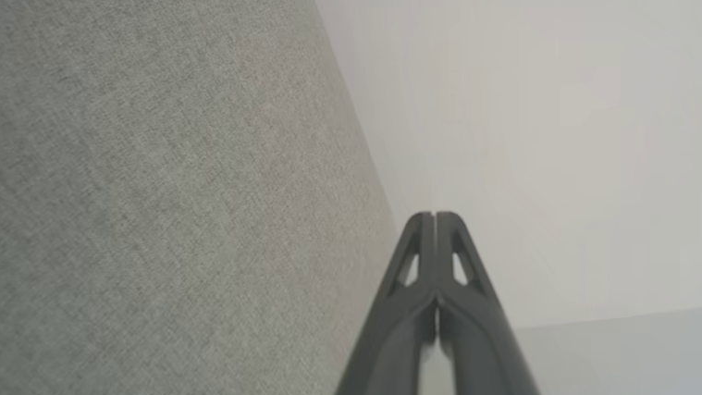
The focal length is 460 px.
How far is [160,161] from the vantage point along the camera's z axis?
0.687ft

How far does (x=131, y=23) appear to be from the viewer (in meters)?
0.206

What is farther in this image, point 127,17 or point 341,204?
point 341,204

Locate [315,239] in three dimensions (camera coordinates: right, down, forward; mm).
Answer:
(-21, 26, 306)

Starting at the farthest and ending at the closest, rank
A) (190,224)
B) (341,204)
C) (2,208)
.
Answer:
(341,204) > (190,224) > (2,208)

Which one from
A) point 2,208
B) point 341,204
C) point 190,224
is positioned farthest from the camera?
point 341,204

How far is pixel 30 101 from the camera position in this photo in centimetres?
16.7

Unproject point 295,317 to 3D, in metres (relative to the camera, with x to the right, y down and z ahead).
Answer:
(-0.029, 0.067, 0.272)

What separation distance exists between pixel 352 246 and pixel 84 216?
20.1 cm

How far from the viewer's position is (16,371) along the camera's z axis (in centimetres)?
15.6

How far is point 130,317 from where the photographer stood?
0.188 metres

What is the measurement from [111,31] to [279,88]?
119mm

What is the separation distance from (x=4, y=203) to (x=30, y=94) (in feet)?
0.122

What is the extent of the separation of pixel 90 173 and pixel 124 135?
2.1 cm

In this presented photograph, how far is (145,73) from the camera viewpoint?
20.8 cm

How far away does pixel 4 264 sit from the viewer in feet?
0.512

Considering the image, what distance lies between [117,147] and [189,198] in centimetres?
3.8

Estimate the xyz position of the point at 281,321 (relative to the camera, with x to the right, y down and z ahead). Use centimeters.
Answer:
(-3.5, 6.6, 26.1)

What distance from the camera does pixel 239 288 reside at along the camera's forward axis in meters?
0.238

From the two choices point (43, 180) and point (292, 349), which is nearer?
point (43, 180)

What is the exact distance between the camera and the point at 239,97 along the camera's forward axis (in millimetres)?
262

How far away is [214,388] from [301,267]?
0.280 feet
